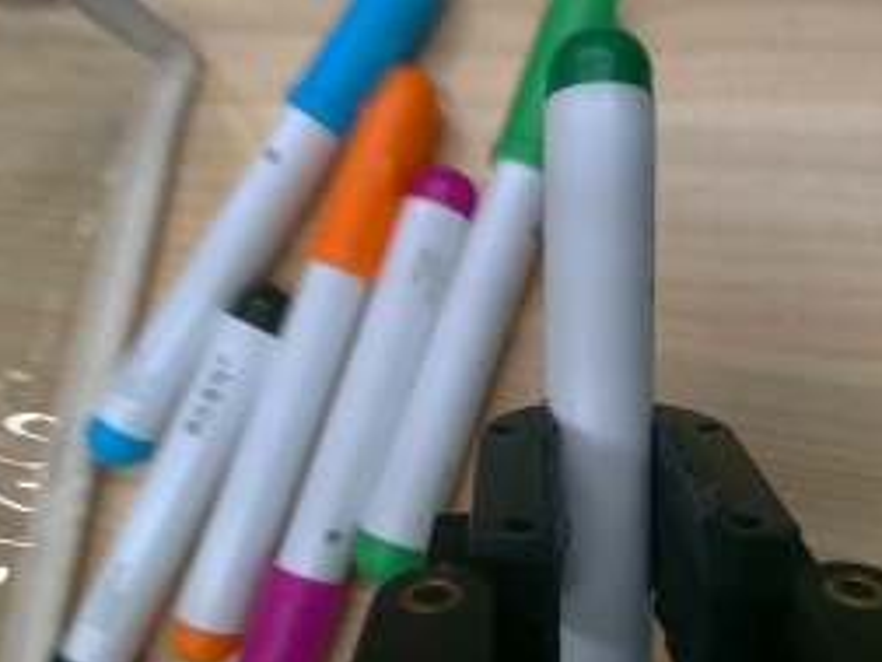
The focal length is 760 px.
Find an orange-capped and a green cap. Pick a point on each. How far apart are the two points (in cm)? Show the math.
Orange-capped: at (393, 145), depth ≈ 16.1 cm
Green cap: at (596, 57), depth ≈ 9.3 cm
Offset across the image ≈ 4.0 cm
Depth offset = 16.1 - 9.3 = 6.8 cm
Straight-line distance = √(offset across the image² + depth offset²) = √(4.0² + 6.8²) = 7.9 cm
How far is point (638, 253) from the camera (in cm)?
9.5
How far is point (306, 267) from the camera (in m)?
0.163
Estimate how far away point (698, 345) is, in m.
0.159
